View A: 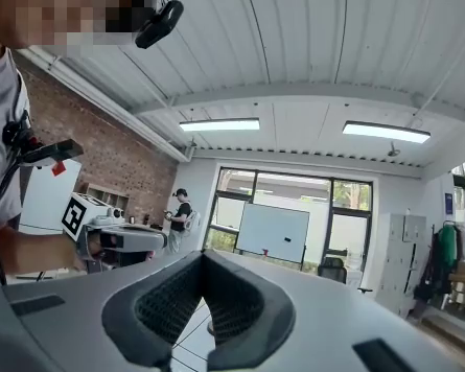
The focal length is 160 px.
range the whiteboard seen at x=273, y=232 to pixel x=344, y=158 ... 2.03 m
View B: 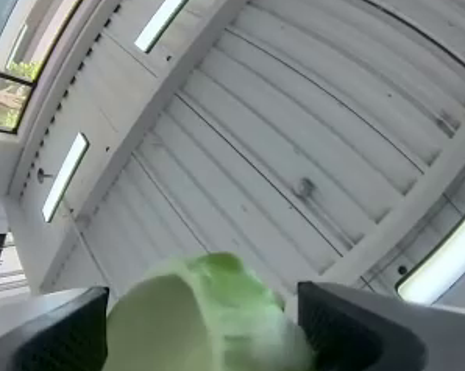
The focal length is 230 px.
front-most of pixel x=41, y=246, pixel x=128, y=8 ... pixel x=128, y=8
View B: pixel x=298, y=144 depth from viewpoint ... 1.58 m
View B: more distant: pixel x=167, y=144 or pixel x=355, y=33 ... pixel x=167, y=144
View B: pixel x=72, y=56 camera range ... 2.50 m
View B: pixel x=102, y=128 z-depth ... 2.36 m
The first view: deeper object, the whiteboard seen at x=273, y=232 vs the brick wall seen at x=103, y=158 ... the whiteboard
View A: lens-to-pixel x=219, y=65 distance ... 1.44 m
